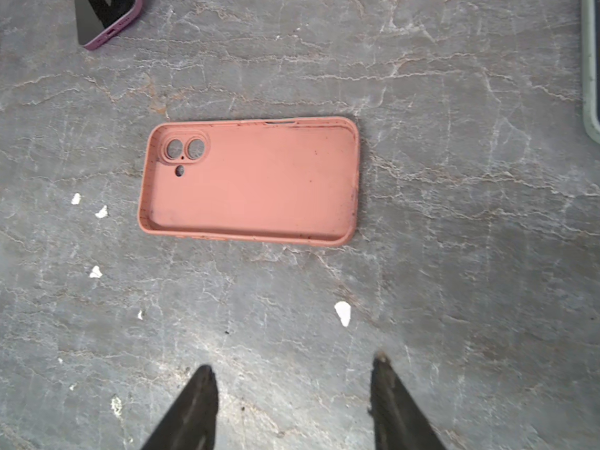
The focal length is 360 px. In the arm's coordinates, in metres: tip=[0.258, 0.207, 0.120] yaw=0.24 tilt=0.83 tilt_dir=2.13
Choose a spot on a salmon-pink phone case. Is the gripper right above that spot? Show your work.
Salmon-pink phone case: pixel (261, 181)
Spot straight below the gripper: (353, 343)
Error right in the picture ≈ -0.053 m
Error up in the picture ≈ 0.092 m
Picture right, in the arm's axes = (cos(yaw), sin(yaw)) = (cos(0.24), sin(0.24)) = (0.971, 0.238)
Picture up, in the arm's axes = (-sin(yaw), cos(yaw)) = (-0.238, 0.971)
Move = error right × picture right + error up × picture up = -0.053 × (0.971, 0.238) + 0.092 × (-0.238, 0.971) = (-0.073, 0.077) m
New position = tip + move = (0.258, 0.207) + (-0.073, 0.077) = (0.185, 0.284) m
Length of the move = √((-0.073)² + 0.077²) = 0.106 m
Lined up (within 0.02 m)? 0.106 ≥ 0.02, so no
